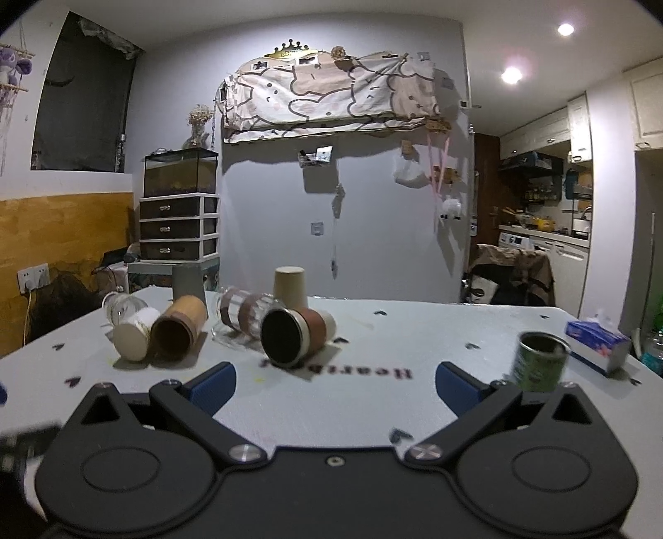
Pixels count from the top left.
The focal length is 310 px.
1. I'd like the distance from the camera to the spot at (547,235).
approx. 2.09 metres
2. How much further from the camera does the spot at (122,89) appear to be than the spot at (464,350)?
approx. 0.65 metres
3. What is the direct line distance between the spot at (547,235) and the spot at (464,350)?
approx. 2.27 metres
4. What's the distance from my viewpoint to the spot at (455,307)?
approx. 0.70 metres
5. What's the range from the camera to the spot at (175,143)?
approx. 1.25 metres
